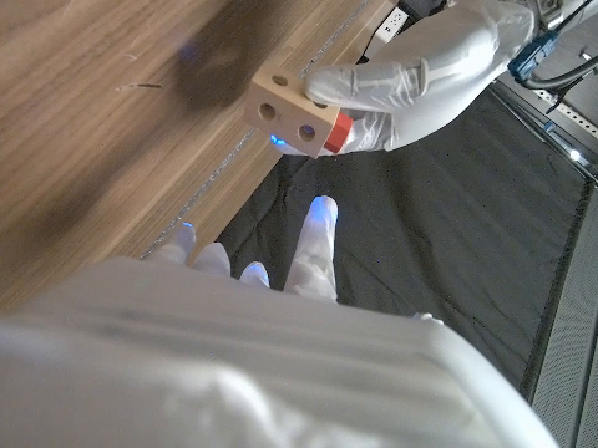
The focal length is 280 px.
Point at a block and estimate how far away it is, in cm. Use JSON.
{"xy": [292, 112], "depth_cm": 18.3}
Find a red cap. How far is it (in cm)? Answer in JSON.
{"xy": [335, 128], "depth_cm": 19.1}
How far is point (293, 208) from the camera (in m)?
0.673
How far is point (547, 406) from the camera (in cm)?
107.2
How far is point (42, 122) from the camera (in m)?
0.140
